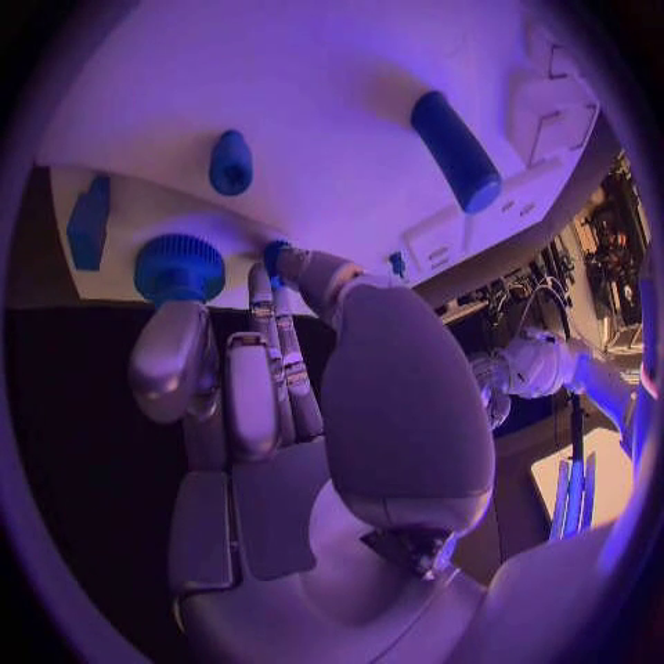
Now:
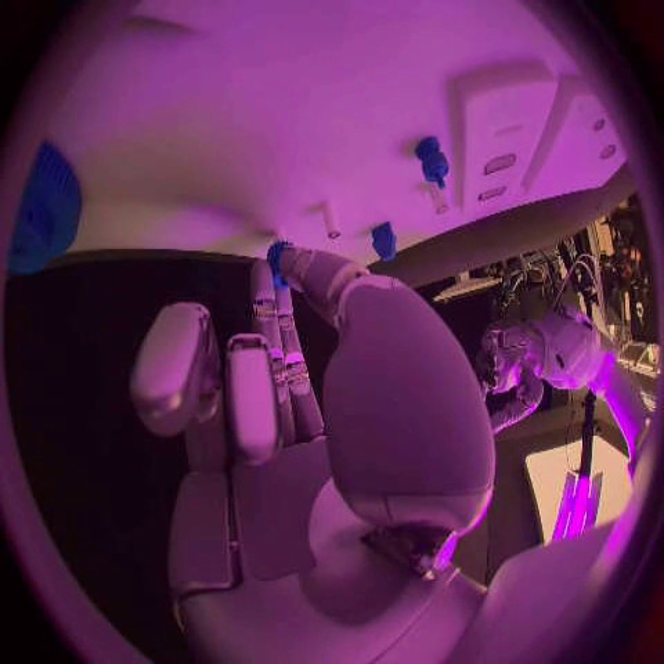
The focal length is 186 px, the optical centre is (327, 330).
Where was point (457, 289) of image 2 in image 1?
[447, 317]
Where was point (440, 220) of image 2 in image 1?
[411, 280]
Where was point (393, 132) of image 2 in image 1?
[377, 255]
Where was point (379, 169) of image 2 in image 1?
[370, 268]
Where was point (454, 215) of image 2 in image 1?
[420, 275]
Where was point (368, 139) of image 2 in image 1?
[365, 260]
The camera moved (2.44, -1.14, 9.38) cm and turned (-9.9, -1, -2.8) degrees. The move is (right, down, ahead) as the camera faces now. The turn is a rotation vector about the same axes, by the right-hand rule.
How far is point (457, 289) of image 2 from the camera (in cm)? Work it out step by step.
Match in image 1: (447, 317)
Lens distortion: too large to triangulate
Depth by eye ≈ 125.5 cm
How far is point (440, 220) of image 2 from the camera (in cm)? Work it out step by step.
Match in image 1: (411, 280)
Lens distortion: too large to triangulate
Depth by eye ≈ 15.3 cm
